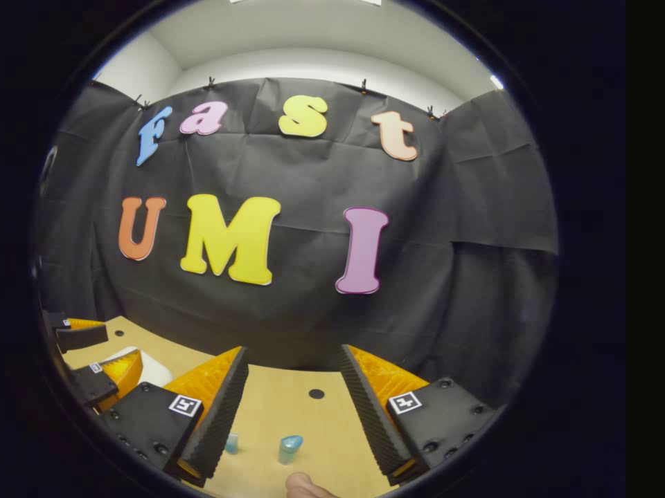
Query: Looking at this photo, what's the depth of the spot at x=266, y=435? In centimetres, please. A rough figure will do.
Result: 37 centimetres
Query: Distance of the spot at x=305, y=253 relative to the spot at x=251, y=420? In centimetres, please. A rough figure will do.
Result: 59 centimetres
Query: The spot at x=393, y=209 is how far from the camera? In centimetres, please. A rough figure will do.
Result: 76 centimetres
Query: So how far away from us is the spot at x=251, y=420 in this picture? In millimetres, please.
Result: 418 millimetres
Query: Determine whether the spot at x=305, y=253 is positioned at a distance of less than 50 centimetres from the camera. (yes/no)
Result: no
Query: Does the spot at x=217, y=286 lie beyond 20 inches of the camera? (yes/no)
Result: yes
